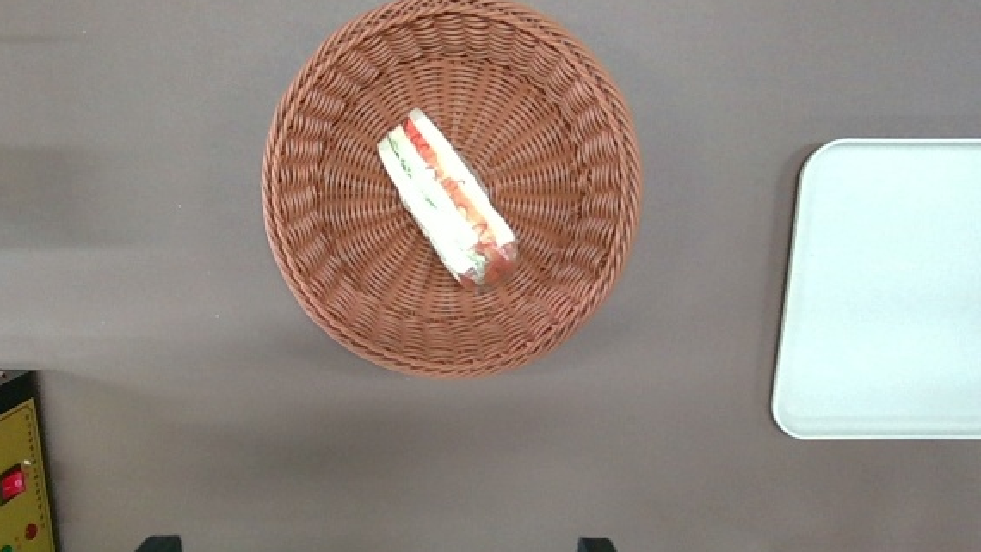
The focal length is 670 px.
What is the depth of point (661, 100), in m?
0.549
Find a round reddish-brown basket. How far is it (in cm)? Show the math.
Location: (338, 265)
Opposite edges: (262, 184), (641, 184)
Apparent size = 641 - 262 = 379 px
Real size: about 29.1 cm
Depth = focal length * real size / apparent size = 670 * 29.1 / 379 = 51.4 cm
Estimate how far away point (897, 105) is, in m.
0.548
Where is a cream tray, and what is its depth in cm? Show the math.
Location: (895, 289)
Opposite edges: (876, 140), (876, 437)
Apparent size = 437 - 140 = 297 px
Real size: about 26.8 cm
Depth = focal length * real size / apparent size = 670 * 26.8 / 297 = 60.5 cm
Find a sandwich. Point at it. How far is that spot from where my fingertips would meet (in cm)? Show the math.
Where the fingertips would meet: at (385, 547), depth: about 16.3 cm
Sandwich: at (450, 203), depth: about 47.2 cm
Forward = object depth - fingertip depth = 47.2 - 16.3 = 30.9 cm
Right of the fingertips: about 2.3 cm
Down from the fingertips: about -14.4 cm
Distance = sqrt(forward^2 + right^2 + down^2) = sqrt(30.9^2 + 2.3^2 + (-14.4)^2) = 34.2 cm
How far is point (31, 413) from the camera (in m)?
0.597
